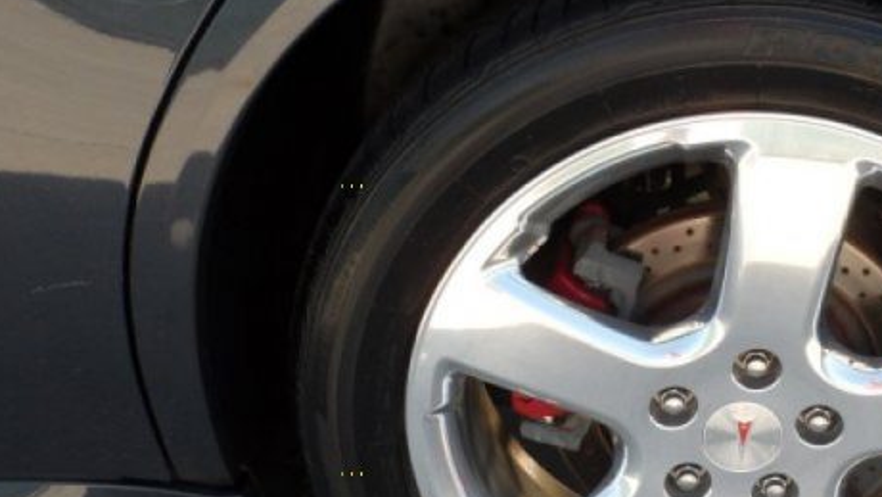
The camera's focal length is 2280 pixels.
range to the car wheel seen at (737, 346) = 1.7 meters.
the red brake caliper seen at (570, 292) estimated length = 0.2 meters.
